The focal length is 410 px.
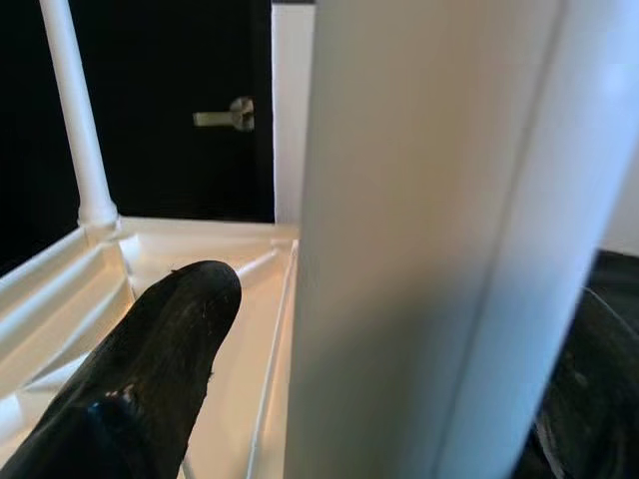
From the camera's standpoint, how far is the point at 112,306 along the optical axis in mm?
475

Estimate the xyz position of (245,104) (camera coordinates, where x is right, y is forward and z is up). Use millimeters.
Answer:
(-150, 805, 263)

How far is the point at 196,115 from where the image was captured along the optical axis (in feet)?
2.64

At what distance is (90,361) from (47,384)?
372 millimetres

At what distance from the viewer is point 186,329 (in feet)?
0.23

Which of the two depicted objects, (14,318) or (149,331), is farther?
(14,318)

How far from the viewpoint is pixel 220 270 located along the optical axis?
0.09 meters

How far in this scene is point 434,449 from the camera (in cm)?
6.6

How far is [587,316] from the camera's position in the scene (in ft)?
0.22

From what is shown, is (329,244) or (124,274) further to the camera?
(124,274)

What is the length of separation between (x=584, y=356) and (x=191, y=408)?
2.63 inches

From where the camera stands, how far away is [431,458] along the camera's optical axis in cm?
6.7

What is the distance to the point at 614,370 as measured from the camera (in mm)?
62

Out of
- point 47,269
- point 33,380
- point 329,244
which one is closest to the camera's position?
point 329,244

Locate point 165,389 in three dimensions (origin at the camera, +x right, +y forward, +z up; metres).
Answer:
(-0.024, 0.062, -0.024)

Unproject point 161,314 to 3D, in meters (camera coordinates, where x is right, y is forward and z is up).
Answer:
(-0.027, 0.069, -0.014)

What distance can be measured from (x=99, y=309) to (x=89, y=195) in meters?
0.16

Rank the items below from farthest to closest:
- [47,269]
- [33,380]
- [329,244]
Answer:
[47,269]
[33,380]
[329,244]

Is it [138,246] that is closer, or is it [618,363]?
[618,363]

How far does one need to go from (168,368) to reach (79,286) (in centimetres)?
52.0

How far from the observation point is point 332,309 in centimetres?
6.8
